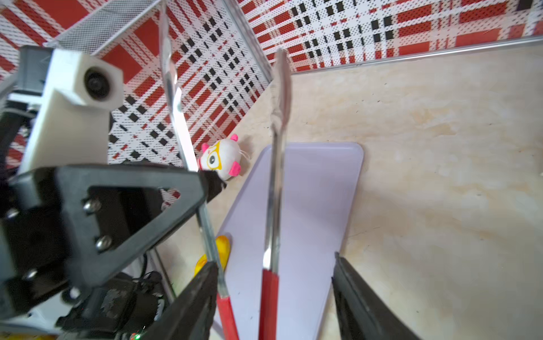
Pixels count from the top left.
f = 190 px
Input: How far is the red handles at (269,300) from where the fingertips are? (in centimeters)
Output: 1
